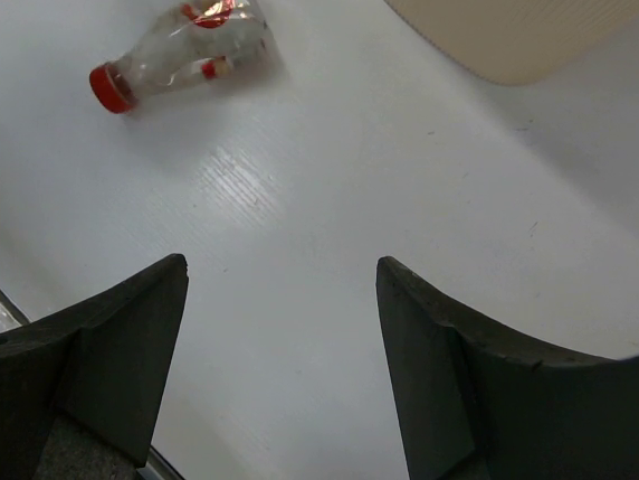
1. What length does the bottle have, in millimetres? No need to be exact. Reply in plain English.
Around 146 mm, longest side.
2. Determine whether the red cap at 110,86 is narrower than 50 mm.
Yes
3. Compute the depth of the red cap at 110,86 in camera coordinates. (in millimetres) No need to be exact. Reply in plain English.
Looks like 343 mm.
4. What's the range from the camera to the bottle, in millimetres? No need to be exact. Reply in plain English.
Looks like 336 mm.
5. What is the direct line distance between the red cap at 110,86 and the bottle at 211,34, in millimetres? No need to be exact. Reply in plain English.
Roughly 90 mm in a straight line.
